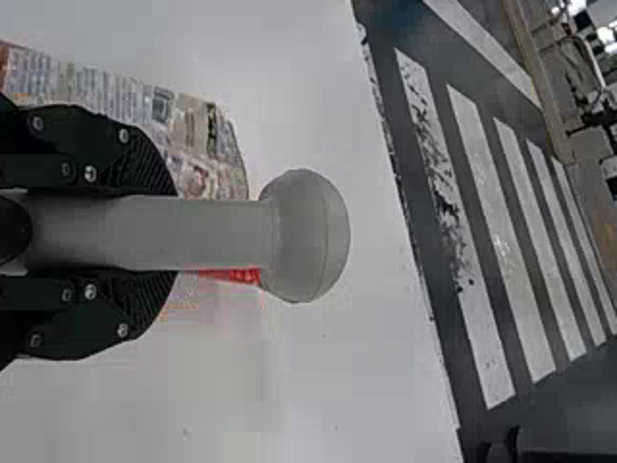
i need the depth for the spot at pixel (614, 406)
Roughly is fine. 390 cm
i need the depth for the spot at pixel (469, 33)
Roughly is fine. 425 cm
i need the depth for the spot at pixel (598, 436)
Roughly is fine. 331 cm
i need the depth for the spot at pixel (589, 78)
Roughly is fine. 916 cm
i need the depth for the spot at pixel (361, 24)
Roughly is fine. 251 cm
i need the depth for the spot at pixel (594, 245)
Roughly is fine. 547 cm
